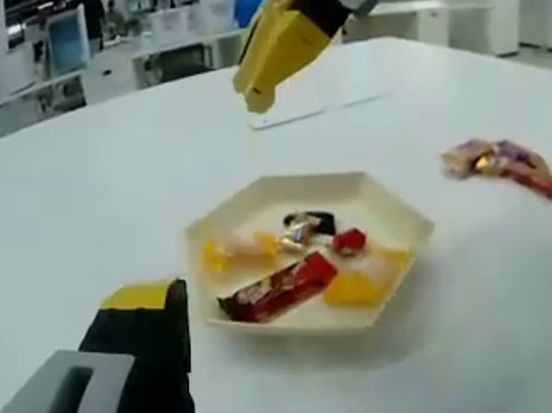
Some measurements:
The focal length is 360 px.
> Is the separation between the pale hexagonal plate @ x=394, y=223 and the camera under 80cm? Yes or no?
Yes
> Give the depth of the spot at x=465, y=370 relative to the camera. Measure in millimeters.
196mm
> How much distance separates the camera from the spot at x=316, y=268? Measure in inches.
11.3in
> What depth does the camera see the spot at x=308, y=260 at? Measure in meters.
0.294m
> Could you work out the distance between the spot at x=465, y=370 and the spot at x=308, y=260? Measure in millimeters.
149mm
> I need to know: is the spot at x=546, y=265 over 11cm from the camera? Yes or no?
Yes
